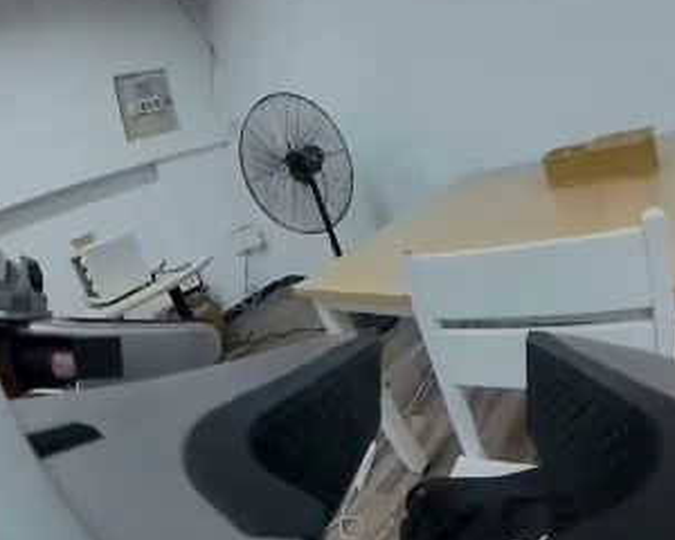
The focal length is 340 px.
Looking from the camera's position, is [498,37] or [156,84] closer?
[498,37]

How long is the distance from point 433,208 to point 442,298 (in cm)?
70.1

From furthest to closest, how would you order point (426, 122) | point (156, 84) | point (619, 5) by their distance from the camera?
point (156, 84), point (426, 122), point (619, 5)

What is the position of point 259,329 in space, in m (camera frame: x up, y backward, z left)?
(-0.488, -2.966, 0.632)

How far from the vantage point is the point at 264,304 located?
347.5 centimetres

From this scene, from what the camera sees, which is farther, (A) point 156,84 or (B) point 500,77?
(A) point 156,84

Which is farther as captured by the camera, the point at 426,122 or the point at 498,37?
the point at 426,122

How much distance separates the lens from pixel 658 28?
2.208 ft

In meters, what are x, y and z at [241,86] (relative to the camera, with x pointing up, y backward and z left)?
(1.546, -2.822, 0.932)

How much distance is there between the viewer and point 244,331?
3.038 metres

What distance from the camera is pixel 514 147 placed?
1.388 m

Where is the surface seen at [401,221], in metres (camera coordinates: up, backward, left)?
(0.159, -1.137, -0.211)

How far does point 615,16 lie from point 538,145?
0.676 metres

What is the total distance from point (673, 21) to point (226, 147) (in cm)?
360.1

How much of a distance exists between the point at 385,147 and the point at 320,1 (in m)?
1.080

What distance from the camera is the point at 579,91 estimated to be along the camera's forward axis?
3.401 ft

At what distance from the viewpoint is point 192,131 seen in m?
3.120

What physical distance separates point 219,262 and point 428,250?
3002mm

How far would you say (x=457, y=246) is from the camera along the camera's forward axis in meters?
0.727

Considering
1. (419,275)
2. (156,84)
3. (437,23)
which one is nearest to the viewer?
(419,275)

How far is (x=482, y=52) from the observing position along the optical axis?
1.265 metres

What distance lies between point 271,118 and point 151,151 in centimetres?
175.3

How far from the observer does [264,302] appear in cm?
354.0
